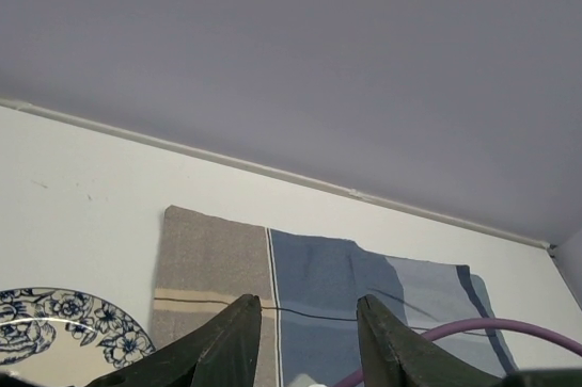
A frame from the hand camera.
Question: Is the plate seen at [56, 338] less than 20 cm away from the gripper tips or not? Format: JSON
Answer: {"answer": false}

